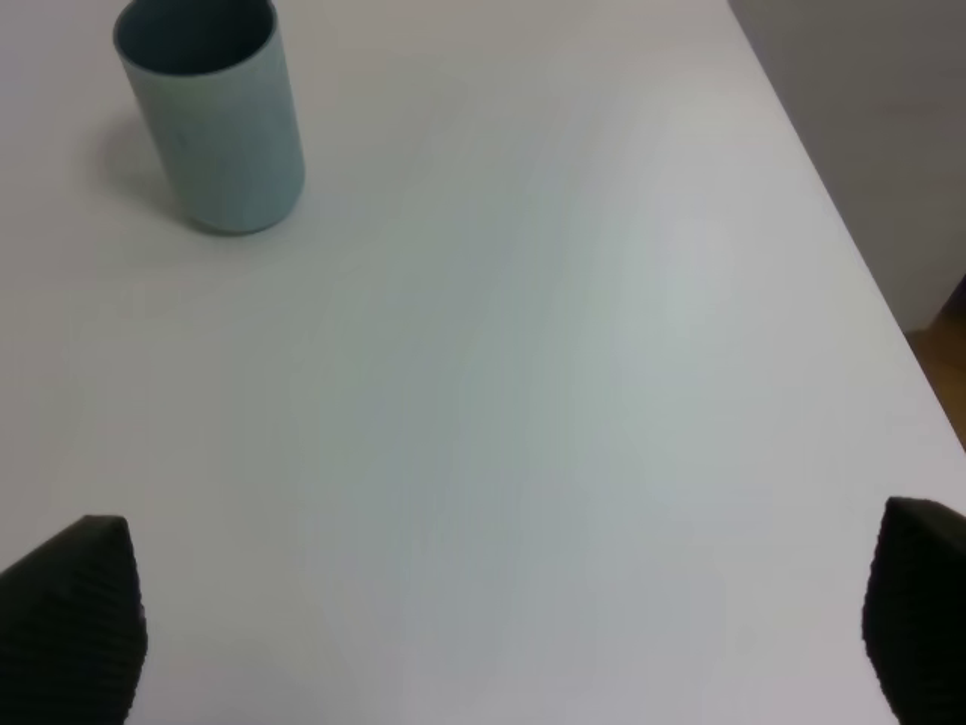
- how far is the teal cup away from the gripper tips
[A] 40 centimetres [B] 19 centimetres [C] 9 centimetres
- A
